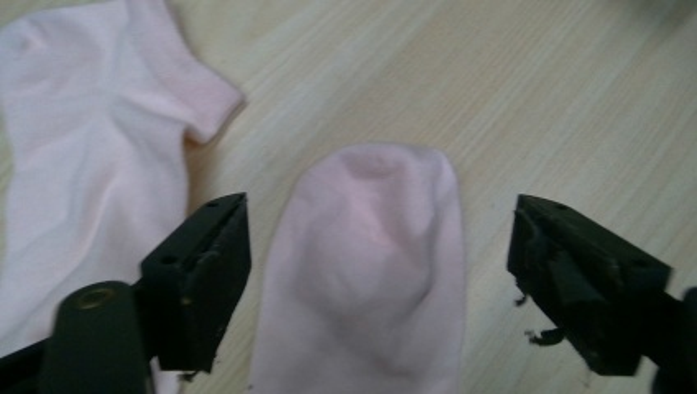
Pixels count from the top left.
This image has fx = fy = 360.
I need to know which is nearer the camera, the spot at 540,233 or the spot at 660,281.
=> The spot at 660,281
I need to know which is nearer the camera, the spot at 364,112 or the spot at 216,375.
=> The spot at 216,375
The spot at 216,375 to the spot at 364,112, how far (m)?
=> Around 0.118 m
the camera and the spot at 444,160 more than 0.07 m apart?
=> Yes
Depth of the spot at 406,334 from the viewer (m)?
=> Around 0.133 m
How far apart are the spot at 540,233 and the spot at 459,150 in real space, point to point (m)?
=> Around 0.071 m
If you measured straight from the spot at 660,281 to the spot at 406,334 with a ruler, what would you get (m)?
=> Around 0.087 m
